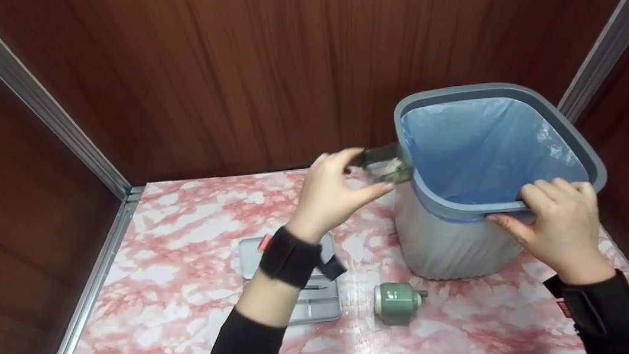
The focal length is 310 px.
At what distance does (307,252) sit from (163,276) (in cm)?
50.2

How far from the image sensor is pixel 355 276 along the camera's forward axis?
2.154 ft

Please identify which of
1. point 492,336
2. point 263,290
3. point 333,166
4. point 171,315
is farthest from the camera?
point 171,315

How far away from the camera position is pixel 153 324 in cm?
63.5

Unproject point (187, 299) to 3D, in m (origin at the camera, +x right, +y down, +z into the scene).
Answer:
(-0.269, 0.260, 0.662)

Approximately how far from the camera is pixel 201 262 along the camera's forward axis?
71.8 centimetres

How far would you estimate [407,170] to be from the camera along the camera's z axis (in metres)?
0.41

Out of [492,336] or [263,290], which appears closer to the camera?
[263,290]

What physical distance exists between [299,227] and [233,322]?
5.15 inches

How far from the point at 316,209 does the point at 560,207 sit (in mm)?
278

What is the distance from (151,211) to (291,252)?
64.3cm

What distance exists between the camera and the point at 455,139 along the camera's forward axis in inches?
22.77

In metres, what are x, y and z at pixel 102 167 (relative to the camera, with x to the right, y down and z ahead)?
(-0.564, -0.026, 0.835)

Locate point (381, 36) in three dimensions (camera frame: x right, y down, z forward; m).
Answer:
(0.135, -0.281, 0.634)

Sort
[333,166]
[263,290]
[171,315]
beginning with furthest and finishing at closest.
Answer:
[171,315]
[333,166]
[263,290]

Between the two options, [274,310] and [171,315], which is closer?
[274,310]

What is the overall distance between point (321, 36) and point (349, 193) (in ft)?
1.31

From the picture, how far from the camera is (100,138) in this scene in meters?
0.79

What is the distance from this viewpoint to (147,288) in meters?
0.69

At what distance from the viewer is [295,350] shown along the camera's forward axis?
578mm

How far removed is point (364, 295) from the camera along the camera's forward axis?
2.054 feet

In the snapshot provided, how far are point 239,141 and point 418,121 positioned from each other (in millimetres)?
465
